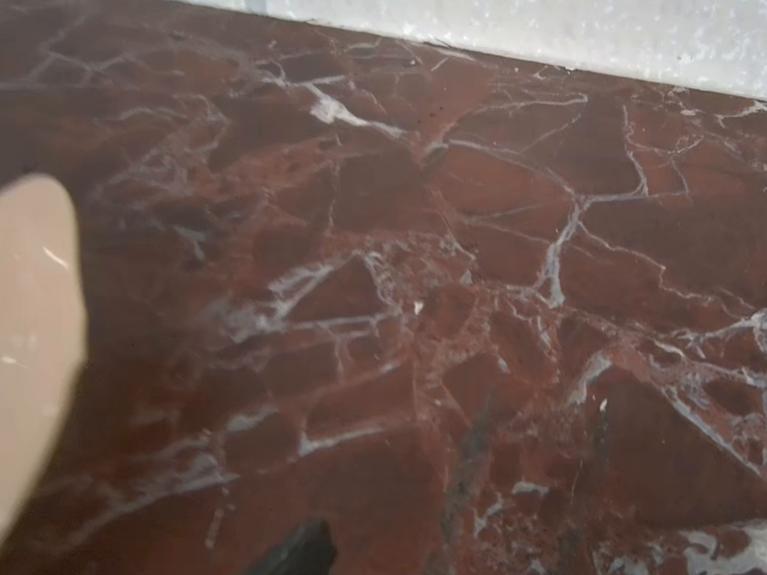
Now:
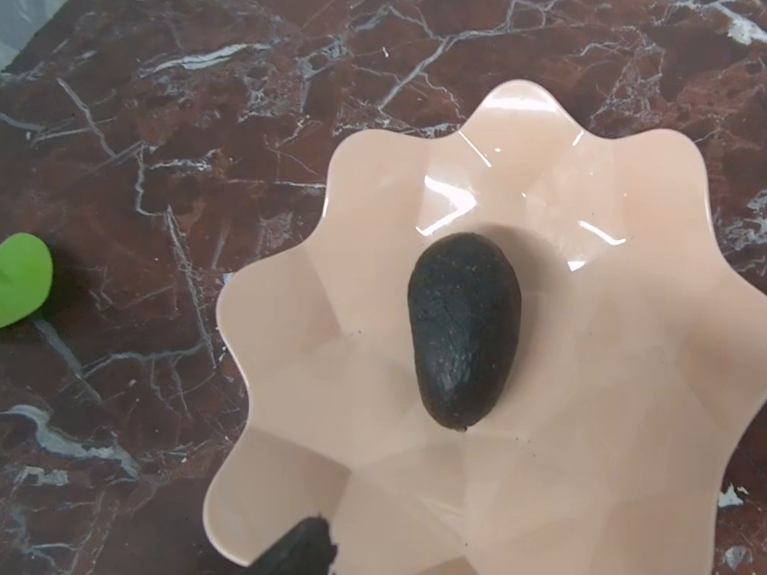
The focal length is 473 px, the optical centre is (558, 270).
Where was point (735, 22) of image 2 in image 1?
[323, 101]
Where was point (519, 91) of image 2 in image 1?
out of view
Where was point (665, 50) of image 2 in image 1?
[232, 122]
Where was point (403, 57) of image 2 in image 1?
out of view
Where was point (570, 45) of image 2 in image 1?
[108, 107]
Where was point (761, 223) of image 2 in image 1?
[278, 307]
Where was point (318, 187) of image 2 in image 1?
out of view
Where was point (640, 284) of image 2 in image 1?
[5, 398]
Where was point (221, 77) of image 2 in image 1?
out of view
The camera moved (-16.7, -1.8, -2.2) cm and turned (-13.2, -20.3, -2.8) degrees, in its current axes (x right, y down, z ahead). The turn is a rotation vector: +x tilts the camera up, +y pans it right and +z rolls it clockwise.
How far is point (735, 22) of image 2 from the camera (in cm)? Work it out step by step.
Same point in image 1: (323, 101)
Lens distortion: small, but non-square pixels can throw off triangulation
Estimated depth ≈ 34.7 cm
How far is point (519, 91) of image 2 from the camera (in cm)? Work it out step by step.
Same point in image 1: out of view, so can't triangulate
Estimated depth ≈ 25.8 cm
